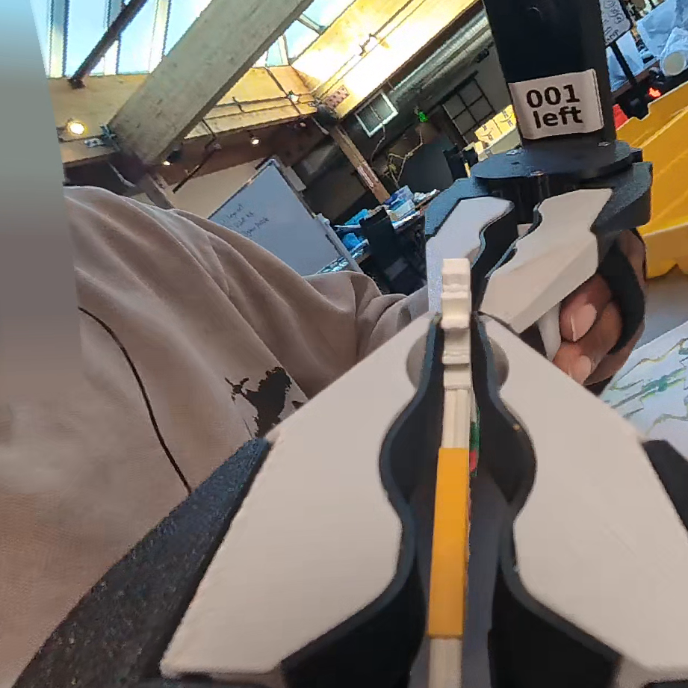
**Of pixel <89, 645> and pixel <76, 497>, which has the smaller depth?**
pixel <89, 645>

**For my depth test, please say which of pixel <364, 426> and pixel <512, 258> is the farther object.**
pixel <512, 258>

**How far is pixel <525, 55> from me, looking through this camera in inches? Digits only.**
10.0

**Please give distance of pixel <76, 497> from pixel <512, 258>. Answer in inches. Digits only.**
8.7

